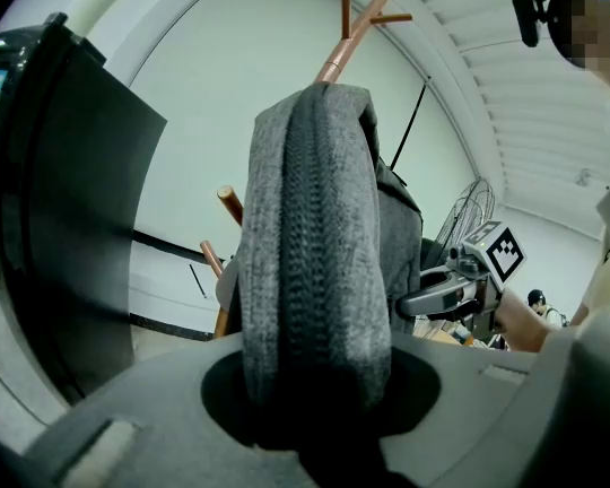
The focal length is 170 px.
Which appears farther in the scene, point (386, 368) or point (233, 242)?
point (233, 242)

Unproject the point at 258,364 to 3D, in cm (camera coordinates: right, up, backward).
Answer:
(-2.0, -5.1, -6.3)

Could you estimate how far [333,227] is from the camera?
0.237 ft

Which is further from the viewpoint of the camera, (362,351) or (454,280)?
(454,280)

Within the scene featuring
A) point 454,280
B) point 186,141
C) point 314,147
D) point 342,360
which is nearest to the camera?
point 342,360

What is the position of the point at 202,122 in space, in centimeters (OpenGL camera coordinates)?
(-52.1, 60.9, -67.8)

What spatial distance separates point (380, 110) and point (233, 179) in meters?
1.12

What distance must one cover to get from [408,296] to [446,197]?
2.11 metres

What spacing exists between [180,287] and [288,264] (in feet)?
3.18

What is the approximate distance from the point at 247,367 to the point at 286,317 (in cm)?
2.9

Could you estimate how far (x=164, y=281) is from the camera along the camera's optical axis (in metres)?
0.73

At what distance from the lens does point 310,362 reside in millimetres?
64

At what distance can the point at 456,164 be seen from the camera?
4.804 ft

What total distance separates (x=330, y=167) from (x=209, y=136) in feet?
3.14

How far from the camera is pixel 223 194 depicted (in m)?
0.15

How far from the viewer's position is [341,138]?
8.0 centimetres

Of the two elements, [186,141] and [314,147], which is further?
[186,141]

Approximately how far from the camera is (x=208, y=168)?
0.78 m

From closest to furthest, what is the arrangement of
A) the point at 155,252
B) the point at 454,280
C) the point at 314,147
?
the point at 314,147 < the point at 454,280 < the point at 155,252

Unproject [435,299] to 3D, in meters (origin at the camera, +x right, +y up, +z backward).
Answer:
(0.158, -0.069, -0.171)

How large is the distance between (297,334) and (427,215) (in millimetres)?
1968

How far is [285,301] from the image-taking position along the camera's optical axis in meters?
0.07

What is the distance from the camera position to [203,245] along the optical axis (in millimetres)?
262
